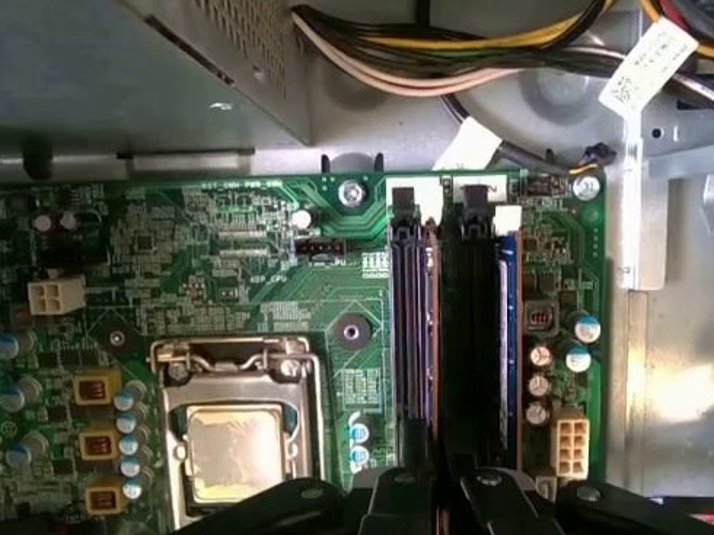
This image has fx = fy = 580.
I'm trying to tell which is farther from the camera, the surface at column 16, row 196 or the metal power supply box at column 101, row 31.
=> Between the surface at column 16, row 196 and the metal power supply box at column 101, row 31, the greater distance from the camera belongs to the surface at column 16, row 196.
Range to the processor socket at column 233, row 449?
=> The camera sees the processor socket at column 233, row 449 at a depth of 18.5 centimeters.
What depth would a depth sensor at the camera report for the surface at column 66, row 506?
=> The z-distance from the camera to the surface at column 66, row 506 is 19.5 centimeters.
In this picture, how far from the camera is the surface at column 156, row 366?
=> The z-distance from the camera to the surface at column 156, row 366 is 18.3 centimeters.
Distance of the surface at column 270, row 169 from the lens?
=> In camera coordinates, the surface at column 270, row 169 has a depth of 18.5 centimeters.
